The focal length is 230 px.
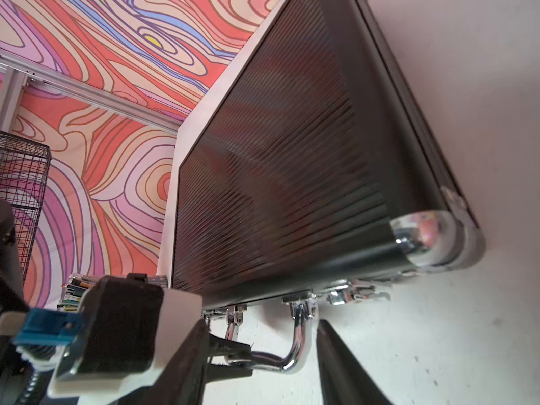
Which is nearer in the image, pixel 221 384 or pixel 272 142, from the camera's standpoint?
pixel 272 142

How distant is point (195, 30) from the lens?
0.430 meters

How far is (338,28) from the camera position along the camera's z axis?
14.1 cm

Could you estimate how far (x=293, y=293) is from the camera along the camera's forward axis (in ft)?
0.451

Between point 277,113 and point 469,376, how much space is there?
0.179 metres

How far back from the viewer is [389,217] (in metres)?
0.091

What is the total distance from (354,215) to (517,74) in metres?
0.111

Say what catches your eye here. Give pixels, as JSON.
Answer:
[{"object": "metal latch", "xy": [350, 296]}]

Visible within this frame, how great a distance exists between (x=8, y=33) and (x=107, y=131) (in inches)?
9.67

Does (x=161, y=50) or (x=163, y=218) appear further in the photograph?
(x=163, y=218)

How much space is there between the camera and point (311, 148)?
136 mm

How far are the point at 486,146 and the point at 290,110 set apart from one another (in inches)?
4.41

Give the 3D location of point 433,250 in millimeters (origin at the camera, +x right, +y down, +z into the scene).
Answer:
(57, 16, 81)

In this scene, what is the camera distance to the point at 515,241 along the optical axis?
0.362ft

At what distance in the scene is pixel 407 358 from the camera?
0.442 feet

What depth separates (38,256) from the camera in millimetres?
513

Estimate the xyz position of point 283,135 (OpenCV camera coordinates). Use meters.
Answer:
(0.009, -0.045, 0.162)

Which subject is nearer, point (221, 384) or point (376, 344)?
point (376, 344)
